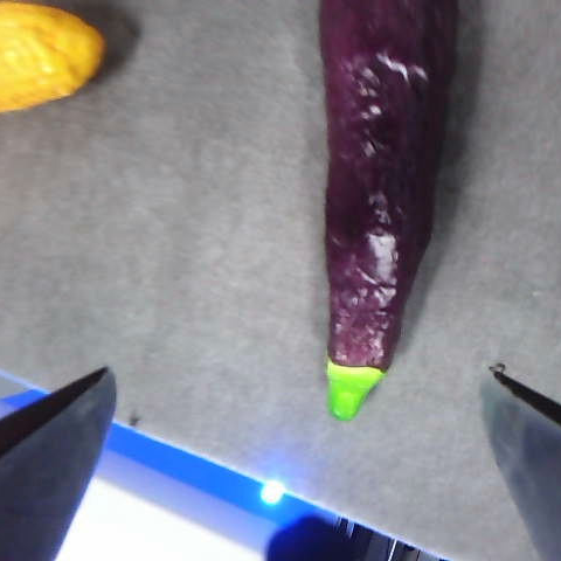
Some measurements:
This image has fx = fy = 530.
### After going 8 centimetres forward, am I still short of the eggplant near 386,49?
No.

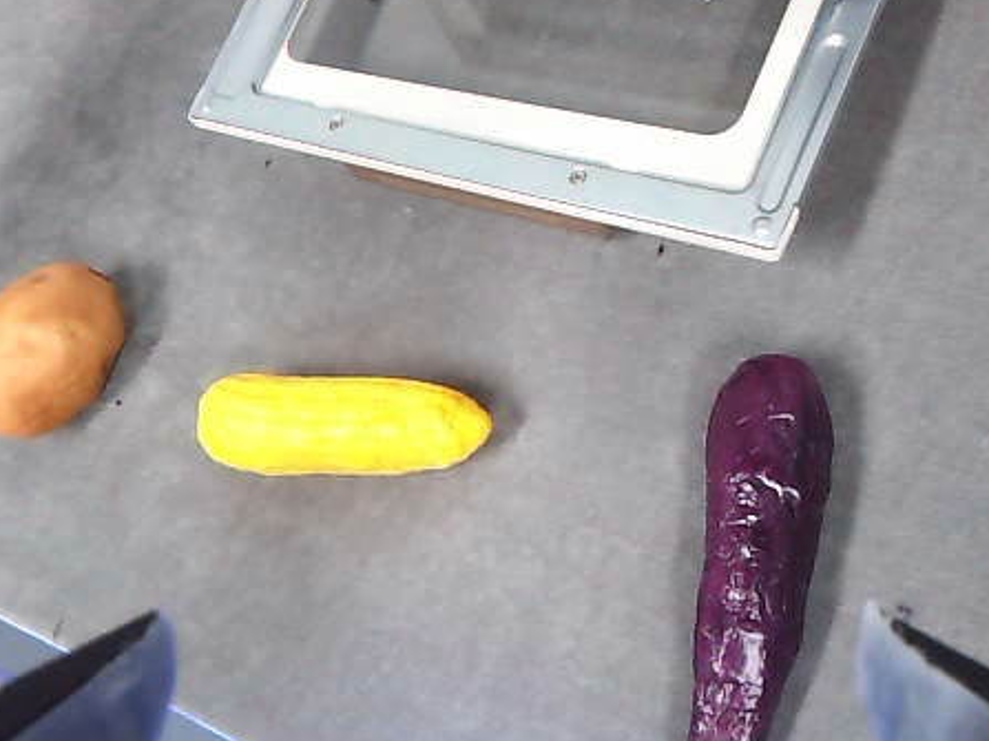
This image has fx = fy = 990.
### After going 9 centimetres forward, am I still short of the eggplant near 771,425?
Yes.

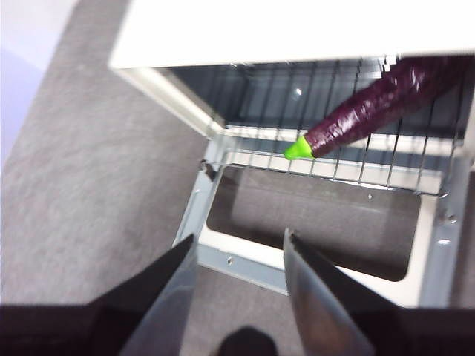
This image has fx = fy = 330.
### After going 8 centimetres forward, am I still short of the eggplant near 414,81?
Yes.

